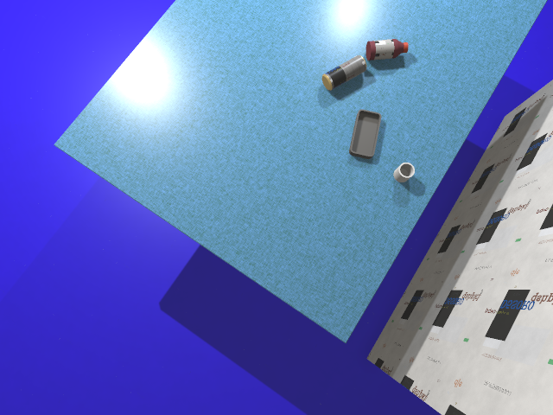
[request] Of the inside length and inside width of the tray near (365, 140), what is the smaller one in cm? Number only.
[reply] 6.3
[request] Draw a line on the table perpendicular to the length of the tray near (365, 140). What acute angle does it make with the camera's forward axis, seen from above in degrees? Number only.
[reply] 76
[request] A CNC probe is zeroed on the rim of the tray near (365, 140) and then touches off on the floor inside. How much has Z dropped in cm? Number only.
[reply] 1.7
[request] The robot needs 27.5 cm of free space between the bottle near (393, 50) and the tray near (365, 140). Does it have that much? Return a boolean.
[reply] false
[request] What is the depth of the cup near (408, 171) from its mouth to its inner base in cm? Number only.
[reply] 4.1
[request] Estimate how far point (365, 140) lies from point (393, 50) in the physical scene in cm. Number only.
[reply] 29.4
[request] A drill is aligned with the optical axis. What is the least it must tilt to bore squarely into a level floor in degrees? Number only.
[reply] 13
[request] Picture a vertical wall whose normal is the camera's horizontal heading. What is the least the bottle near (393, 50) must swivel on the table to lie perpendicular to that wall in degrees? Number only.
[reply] 84
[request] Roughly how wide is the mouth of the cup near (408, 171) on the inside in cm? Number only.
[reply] 3.7
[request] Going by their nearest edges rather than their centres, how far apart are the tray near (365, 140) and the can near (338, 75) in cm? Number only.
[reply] 10.0
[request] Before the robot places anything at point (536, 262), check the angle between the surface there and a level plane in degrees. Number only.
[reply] 90
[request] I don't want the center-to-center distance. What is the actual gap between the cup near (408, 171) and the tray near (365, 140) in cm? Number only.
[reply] 7.7
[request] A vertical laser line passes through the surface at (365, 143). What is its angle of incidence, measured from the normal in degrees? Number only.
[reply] 0
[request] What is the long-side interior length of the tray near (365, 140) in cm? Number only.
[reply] 13.5
